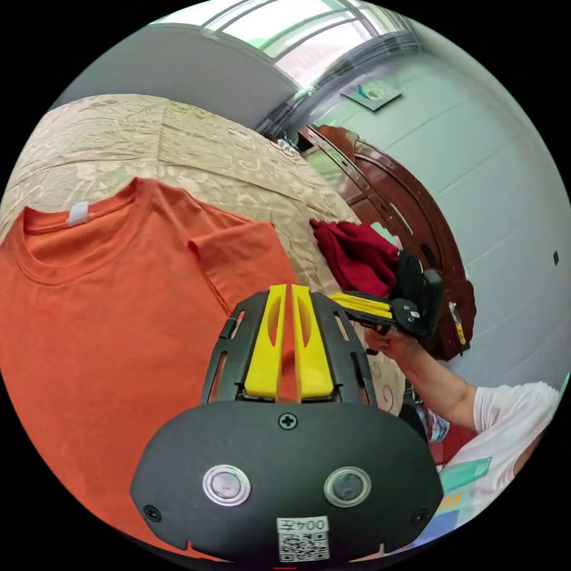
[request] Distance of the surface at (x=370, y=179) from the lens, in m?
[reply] Around 1.085m.
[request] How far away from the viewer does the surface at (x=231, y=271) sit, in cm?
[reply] Around 24.7cm.
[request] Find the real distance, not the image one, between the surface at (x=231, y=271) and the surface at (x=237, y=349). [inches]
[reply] Around 7.5in.
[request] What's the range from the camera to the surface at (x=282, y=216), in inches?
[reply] Around 18.1in.
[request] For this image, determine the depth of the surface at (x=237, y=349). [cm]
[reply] Around 7.6cm.
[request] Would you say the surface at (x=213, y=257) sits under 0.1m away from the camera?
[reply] No.
